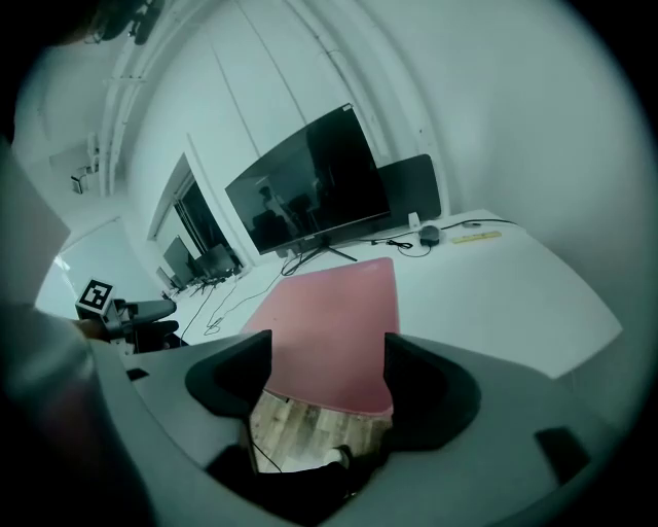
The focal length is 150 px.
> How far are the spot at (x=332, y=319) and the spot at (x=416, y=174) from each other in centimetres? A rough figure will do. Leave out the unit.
55
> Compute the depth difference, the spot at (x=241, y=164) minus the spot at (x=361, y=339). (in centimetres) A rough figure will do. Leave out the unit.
50
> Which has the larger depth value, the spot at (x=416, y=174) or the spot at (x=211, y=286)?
spot at (x=211, y=286)
